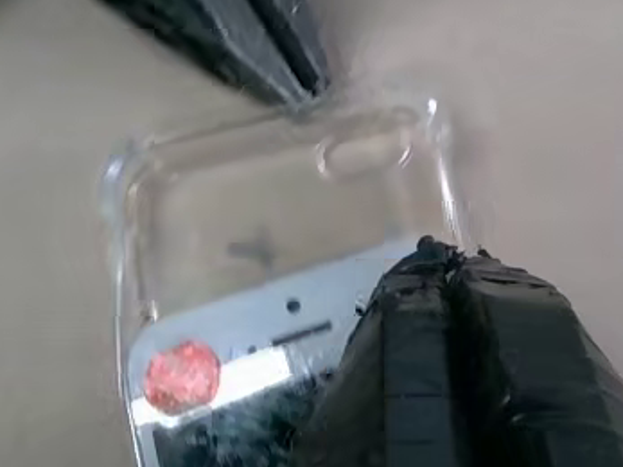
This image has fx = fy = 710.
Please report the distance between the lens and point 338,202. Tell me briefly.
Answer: Depth: 11.5 cm.
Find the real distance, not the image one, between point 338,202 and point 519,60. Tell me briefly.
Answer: Just about 3.7 cm.
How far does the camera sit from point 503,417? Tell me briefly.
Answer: Its depth is about 6.0 cm.
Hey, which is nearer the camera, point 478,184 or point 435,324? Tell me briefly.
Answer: Looks like point 435,324.
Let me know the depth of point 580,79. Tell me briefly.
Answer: The depth is 10.9 cm.
